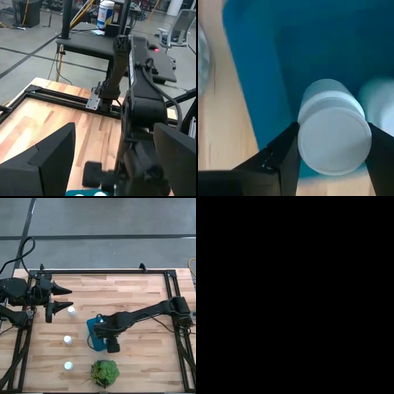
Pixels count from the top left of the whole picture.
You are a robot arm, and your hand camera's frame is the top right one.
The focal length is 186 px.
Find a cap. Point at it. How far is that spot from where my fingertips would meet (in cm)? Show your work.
Where the fingertips would meet: at (335, 132), depth ≈ 10.9 cm
Cap: at (307, 123), depth ≈ 8.5 cm
Forward = object depth - fingertip depth = 8.5 - 10.9 = -2.4 cm
Right of the fingertips ≈ -1.5 cm
Down from the fingertips ≈ -0.8 cm
Total distance = √(forward² + right² + down²) = √((-2.4)² + (-1.5)² + (-0.8)²) = 2.9 cm
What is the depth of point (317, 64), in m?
0.17
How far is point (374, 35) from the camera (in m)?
0.17
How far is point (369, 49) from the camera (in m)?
0.17
